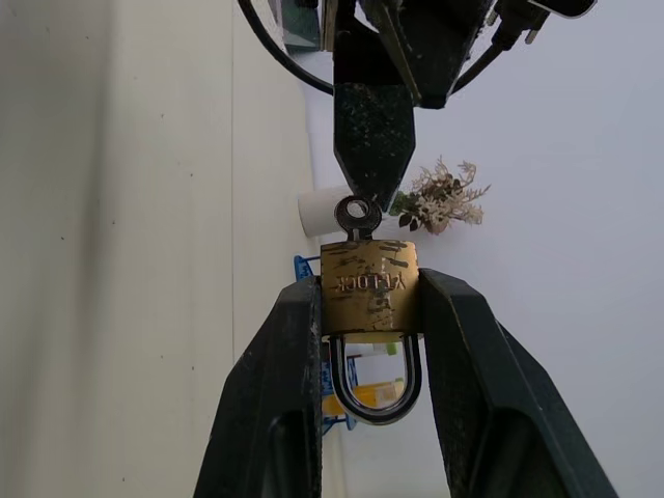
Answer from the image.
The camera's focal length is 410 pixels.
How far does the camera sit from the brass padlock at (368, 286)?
The camera depth at the brass padlock at (368, 286) is 9.5 centimetres.
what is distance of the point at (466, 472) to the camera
In this image, the depth of the point at (466, 472) is roughly 6.6 centimetres.
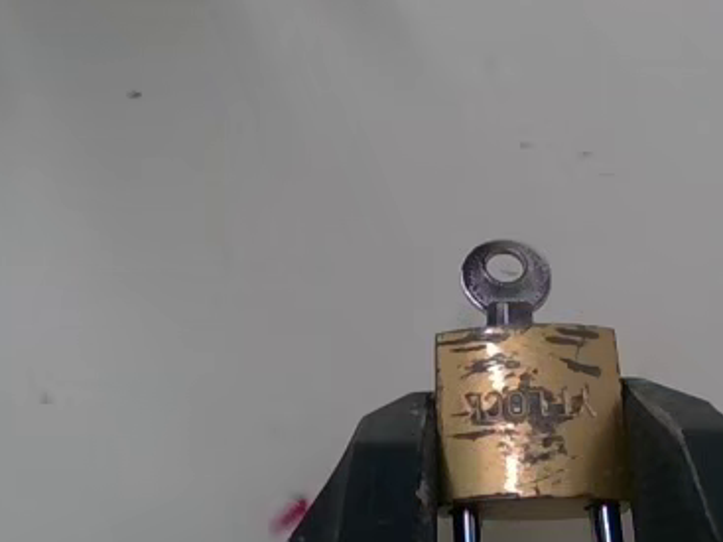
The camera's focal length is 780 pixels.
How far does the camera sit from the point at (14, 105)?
The camera depth at the point at (14, 105) is 15.6 centimetres.
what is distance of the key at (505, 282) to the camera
In this image, the depth of the key at (505, 282) is roughly 10.4 centimetres.
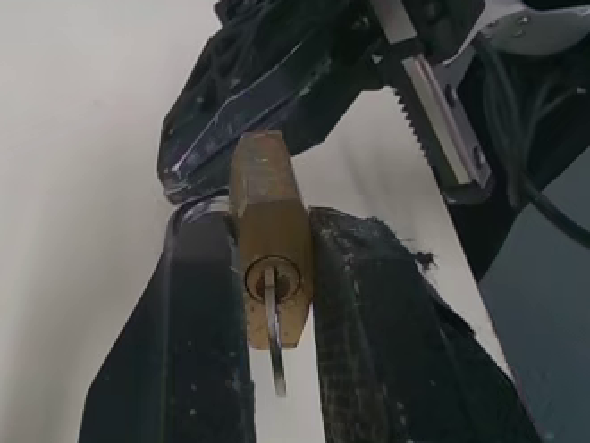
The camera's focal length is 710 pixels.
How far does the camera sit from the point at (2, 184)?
The camera depth at the point at (2, 184) is 30.4 centimetres.
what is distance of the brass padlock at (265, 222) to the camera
In this image, the depth of the brass padlock at (265, 222) is roughly 9.6 centimetres.
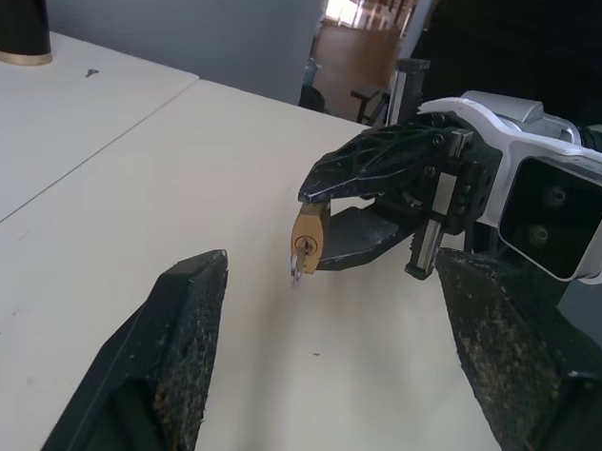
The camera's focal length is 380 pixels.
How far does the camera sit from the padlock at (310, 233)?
The camera depth at the padlock at (310, 233) is 12.8 centimetres.
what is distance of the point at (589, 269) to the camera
In this image, the depth of the point at (589, 269) is roughly 13.6 centimetres.
